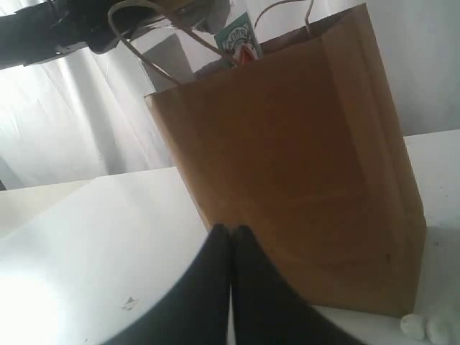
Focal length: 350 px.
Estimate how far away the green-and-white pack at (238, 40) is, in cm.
28.7
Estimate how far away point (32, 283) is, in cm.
71.9
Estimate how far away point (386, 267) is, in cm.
32.2
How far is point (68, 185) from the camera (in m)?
1.46
